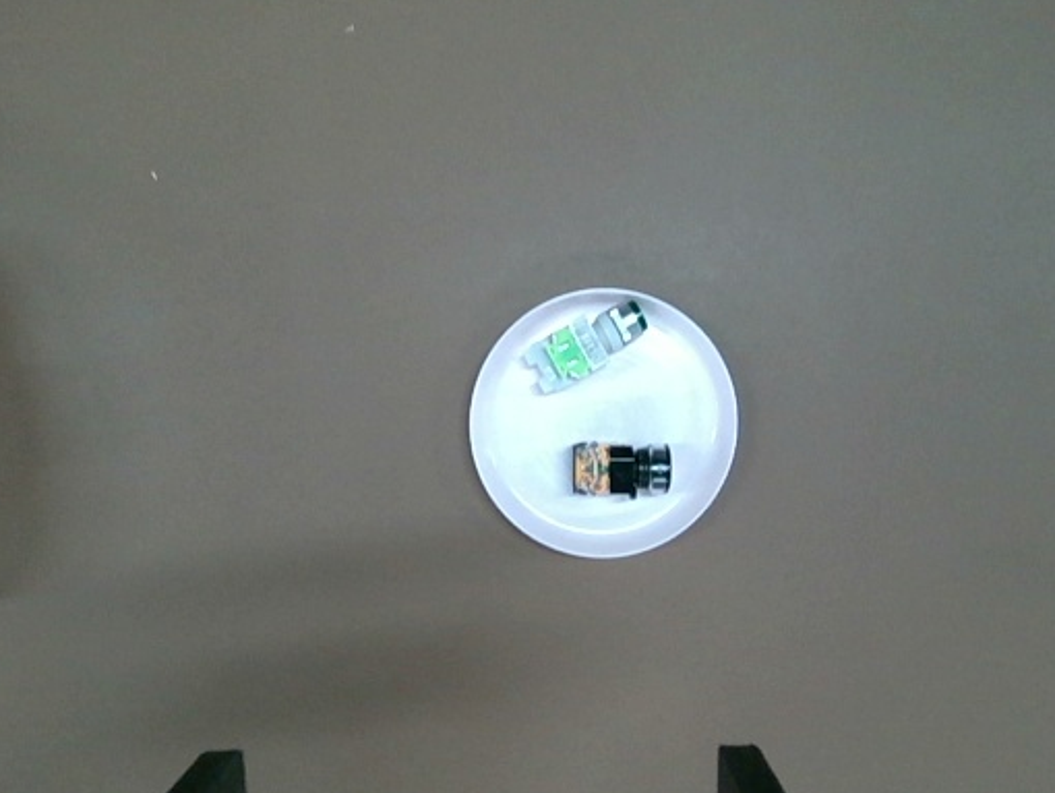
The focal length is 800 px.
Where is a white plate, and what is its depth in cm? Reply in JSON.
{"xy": [665, 390], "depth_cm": 56.2}
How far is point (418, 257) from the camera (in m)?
0.554
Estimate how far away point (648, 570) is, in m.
0.575
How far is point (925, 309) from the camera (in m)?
0.561
